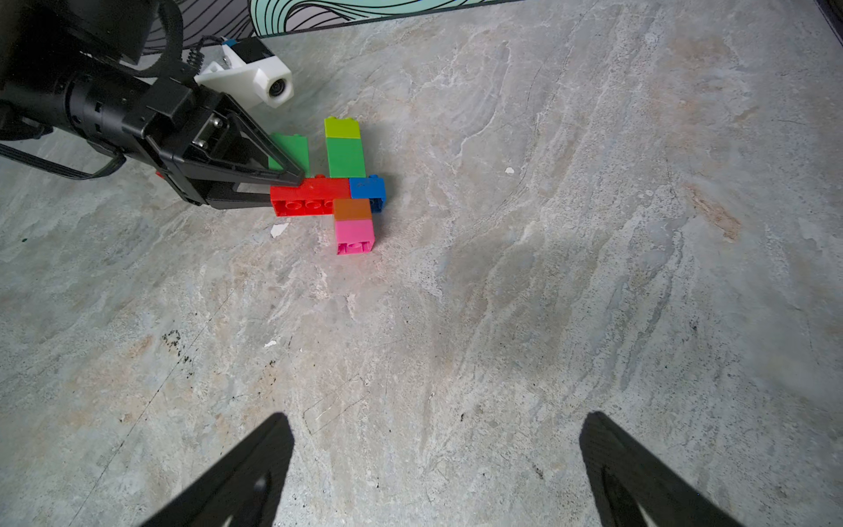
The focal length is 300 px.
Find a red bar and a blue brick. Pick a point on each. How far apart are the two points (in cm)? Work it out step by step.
Red bar: pixel (309, 195), depth ~ 25.3 cm
Blue brick: pixel (368, 189), depth ~ 26.7 cm
Difference across the image ~ 4.8 cm
Depth difference = 26.7 - 25.3 = 1.4 cm
Straight-line distance = sqrt(difference across the image**2 + depth difference**2) = sqrt(4.8**2 + 1.4**2) = 5.0 cm
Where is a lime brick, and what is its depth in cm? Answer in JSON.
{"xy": [342, 127], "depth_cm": 27.8}
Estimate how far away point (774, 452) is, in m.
0.191
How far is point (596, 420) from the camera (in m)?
0.092
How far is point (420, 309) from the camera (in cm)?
26.2
